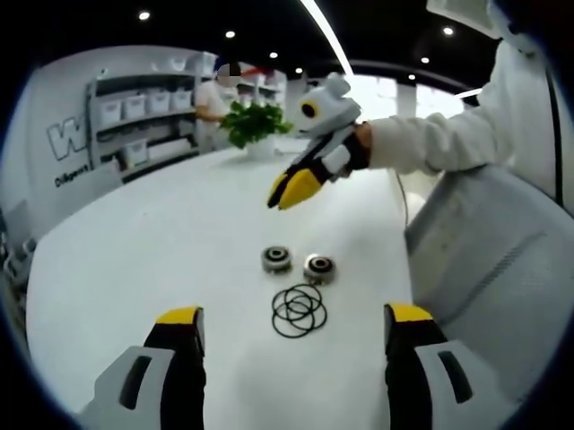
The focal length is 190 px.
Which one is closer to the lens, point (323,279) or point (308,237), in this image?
point (323,279)

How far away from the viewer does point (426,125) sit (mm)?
~213 millimetres

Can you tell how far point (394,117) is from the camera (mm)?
~231 millimetres

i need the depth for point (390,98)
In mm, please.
~3821 millimetres

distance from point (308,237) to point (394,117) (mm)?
~243 millimetres

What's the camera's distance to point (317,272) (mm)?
~220 millimetres

